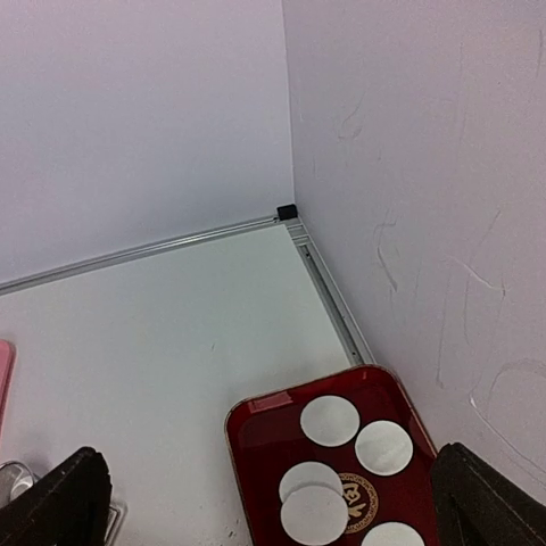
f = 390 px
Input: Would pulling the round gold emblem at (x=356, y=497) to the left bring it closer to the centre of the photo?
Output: yes
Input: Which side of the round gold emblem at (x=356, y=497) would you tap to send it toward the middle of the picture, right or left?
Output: right
